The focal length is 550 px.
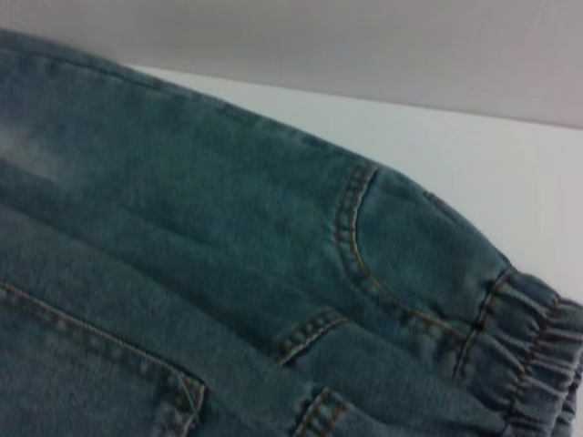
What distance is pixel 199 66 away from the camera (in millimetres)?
421

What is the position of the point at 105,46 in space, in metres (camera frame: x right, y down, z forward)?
(-0.148, -0.134, 0.429)

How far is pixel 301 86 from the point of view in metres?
0.407

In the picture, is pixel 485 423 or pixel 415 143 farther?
pixel 415 143

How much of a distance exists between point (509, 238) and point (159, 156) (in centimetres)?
22.6

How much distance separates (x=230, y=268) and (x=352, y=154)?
107 mm

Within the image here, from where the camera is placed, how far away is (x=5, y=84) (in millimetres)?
399

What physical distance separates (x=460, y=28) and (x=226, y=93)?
16.7cm

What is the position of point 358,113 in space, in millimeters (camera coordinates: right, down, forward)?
(42, -75, 386)

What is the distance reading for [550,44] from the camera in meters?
0.314

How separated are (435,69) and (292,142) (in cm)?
10.5

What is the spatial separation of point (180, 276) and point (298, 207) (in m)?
0.081

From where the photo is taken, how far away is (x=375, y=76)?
386 millimetres

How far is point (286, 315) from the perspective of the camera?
301 mm

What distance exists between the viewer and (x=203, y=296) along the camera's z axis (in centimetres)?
31.0

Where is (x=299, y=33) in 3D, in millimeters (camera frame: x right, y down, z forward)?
(1, -121, 358)

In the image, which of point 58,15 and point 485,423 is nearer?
point 485,423

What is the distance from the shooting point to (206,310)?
30.6 cm

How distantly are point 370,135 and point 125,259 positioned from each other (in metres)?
0.179

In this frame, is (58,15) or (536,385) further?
(58,15)

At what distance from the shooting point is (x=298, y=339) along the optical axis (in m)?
0.294
